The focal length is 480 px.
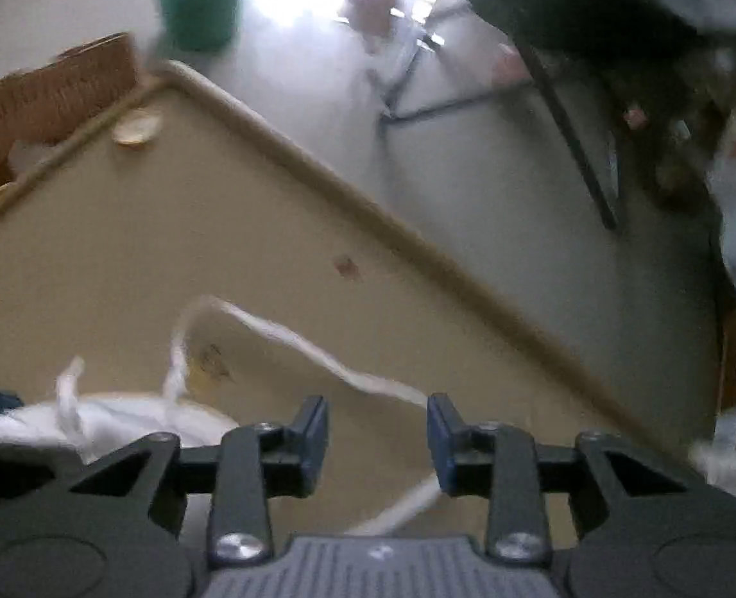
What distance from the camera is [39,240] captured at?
0.811ft

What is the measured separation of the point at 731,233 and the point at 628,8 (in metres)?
0.47

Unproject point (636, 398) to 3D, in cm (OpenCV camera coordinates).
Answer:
(49.9, 18.7, 77.8)

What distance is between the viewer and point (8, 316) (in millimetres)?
224

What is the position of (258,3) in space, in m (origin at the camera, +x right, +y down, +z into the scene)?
(-0.302, -0.796, 1.089)

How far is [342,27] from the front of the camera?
3.580 feet

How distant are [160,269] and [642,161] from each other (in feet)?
3.92

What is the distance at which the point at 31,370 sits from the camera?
21.6cm

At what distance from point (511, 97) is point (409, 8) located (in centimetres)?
42.4

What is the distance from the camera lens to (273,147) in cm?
29.9

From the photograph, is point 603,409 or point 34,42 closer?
point 603,409

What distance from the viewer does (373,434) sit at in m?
0.24

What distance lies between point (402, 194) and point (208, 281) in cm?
65.9

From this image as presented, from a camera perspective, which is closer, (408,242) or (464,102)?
(408,242)

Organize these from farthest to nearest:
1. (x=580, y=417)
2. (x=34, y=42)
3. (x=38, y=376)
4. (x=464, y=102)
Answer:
1. (x=34, y=42)
2. (x=464, y=102)
3. (x=580, y=417)
4. (x=38, y=376)

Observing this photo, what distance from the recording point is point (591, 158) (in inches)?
40.35

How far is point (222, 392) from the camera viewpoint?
235 millimetres
